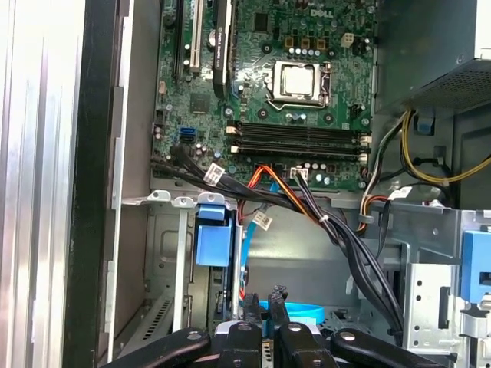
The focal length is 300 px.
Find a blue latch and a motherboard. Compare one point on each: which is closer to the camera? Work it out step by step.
Blue latch: pixel (476, 252), depth: about 19.4 cm
Motherboard: pixel (265, 83), depth: about 34.4 cm
Depths: 19.4 < 34.4
Closer: blue latch
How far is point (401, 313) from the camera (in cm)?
23.5
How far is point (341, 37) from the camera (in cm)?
34.8
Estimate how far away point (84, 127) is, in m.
0.18
